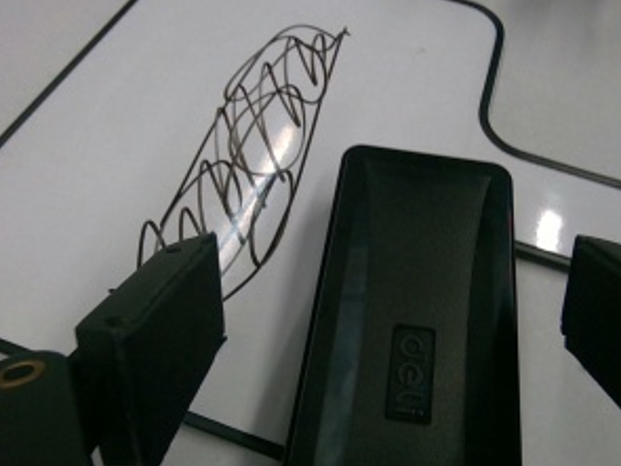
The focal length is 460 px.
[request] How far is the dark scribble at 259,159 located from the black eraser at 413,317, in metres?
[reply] Roughly 0.086 metres.
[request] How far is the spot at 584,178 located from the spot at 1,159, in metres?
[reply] Roughly 0.208 metres.
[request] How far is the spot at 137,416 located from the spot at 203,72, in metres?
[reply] Roughly 0.149 metres.
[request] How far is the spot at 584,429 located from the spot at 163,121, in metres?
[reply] Roughly 0.171 metres.
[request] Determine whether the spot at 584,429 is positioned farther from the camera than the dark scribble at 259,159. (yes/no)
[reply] No.
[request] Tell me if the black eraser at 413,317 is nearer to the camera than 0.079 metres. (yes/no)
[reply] No.
